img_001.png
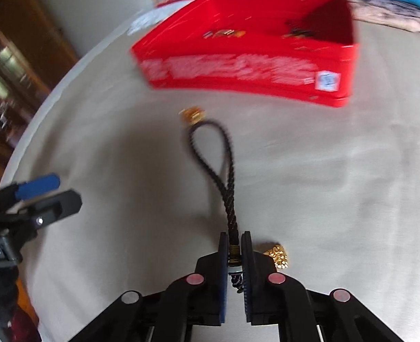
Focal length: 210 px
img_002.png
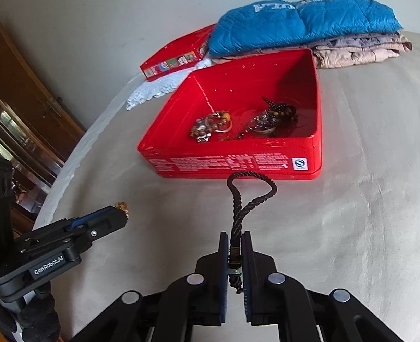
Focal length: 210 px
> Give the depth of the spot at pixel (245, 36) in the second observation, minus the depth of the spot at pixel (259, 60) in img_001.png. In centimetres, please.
25.3
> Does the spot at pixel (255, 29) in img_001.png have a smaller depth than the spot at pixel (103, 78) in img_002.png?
Yes.
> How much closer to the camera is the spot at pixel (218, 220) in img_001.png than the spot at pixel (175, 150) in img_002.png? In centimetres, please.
11.5
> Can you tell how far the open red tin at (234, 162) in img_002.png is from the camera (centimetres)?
24.5
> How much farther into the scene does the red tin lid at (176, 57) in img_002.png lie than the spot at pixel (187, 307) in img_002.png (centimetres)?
50.6
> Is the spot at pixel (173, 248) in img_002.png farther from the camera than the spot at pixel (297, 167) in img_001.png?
Yes.
